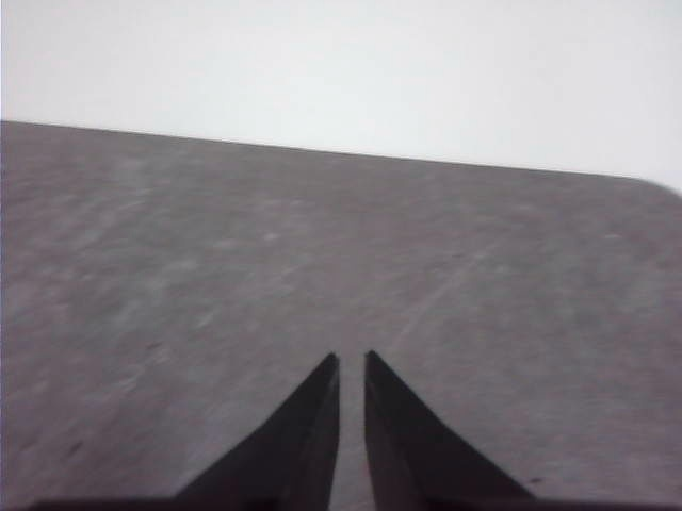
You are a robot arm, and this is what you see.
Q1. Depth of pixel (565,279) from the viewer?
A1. The camera is 465 millimeters from pixel (565,279).

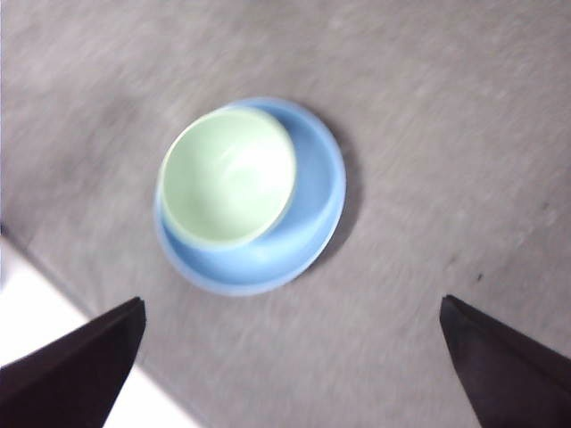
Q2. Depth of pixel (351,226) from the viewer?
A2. The camera is 376 millimeters from pixel (351,226).

